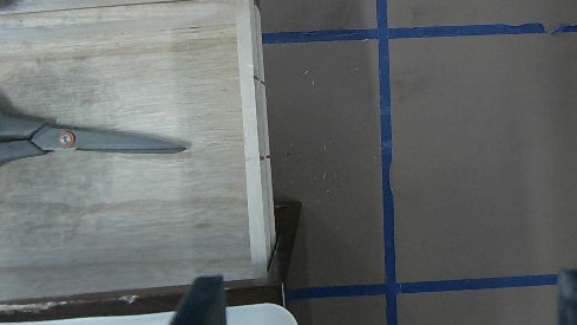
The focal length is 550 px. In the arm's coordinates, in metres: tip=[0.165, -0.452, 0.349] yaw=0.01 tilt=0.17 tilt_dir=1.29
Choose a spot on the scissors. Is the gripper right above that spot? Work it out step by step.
Scissors: pixel (2, 136)
Spot straight below the gripper: (346, 173)
Offset right in the image: about -0.238 m
Offset up in the image: about 0.043 m
Image right, in the arm's axes = (cos(yaw), sin(yaw)) = (cos(0.01), sin(0.01)) = (1.000, 0.010)
Image up, in the arm's axes = (-sin(yaw), cos(yaw)) = (-0.010, 1.000)
Move = offset right * image right + offset up * image up = -0.238 * (1.000, 0.010) + 0.043 * (-0.010, 1.000) = (-0.238, 0.041) m
New position = tip + move = (0.165, -0.452) + (-0.238, 0.041) = (-0.073, -0.411) m
Distance to move = sqrt((-0.238)^2 + 0.041^2) = 0.242 m
Lined up (within 0.02 m)? 0.242 >= 0.02, so no
